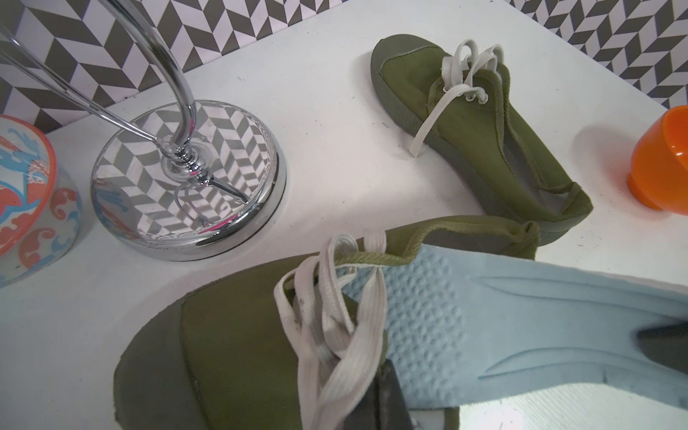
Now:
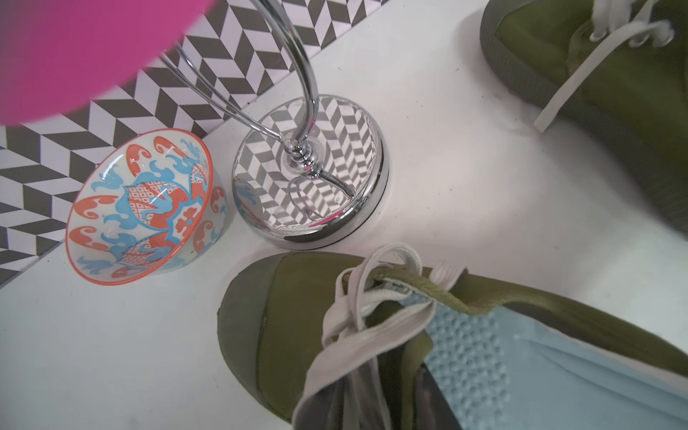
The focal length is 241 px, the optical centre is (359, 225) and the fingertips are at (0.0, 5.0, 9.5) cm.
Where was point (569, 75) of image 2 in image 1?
[428, 115]
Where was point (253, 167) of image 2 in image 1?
[133, 170]
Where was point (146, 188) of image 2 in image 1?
out of view
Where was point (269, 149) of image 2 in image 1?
[155, 150]
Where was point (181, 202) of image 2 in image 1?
[9, 206]
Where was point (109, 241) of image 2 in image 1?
out of view
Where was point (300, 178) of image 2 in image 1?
[187, 185]
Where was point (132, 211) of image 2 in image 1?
out of view
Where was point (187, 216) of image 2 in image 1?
[18, 223]
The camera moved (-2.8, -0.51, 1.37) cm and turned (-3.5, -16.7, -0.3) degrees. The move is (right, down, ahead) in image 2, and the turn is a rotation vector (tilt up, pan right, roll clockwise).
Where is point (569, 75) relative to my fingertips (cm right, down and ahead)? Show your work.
In image 1: (428, 115)
Lens distortion: small
Without the rotation = (428, 115) rotated by (3.5, 16.7, 0.3) degrees = (518, 79)
Disparity in x = 518 - 569 = -51 px
Pixels from centre = 518 - 359 = 159 px
Depth = (focal length · move right - pixels from centre · move ahead) / disparity = (241 · (-2.8) - 159 · 1.37) / (-51) = (-674.8 - 217.83) / (-51) = -892.63 / (-51) = 17.5 cm
Right of the camera ≈ 15.2 cm
Down from the camera ≈ -10.3 cm
From the fingertips = (right, down, depth) - fingertips = (15.2, -10.3, 17.5) - (0.0, 5.0, 9.5) = (15.2, -15.3, 8.0) cm
Between the fingers? no
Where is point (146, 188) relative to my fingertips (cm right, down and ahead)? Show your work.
In image 1: out of view, so can't triangulate
Depth ≈ 22.0 cm
Right of the camera ≈ -19.6 cm
Down from the camera ≈ -3.2 cm
From the fingertips = (right, down, depth) - fingertips = (-19.6, -3.2, 22.0) - (0.0, 5.0, 9.5) = (-19.6, -8.2, 12.5) cm
Between the fingers? no
